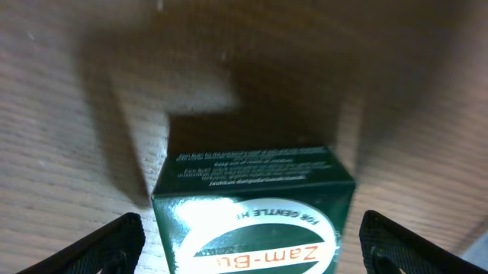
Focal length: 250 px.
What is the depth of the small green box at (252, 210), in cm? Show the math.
Physical size ~ 6.0 cm
Endpoints: (155, 210), (348, 210)
Apparent size = 348 - 155 = 193 px
Depth = focal length * physical size / apparent size = 250 * 6.0 / 193 = 7.8 cm
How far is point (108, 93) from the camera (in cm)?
8.2
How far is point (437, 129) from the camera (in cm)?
10.3
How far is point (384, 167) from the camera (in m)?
0.109
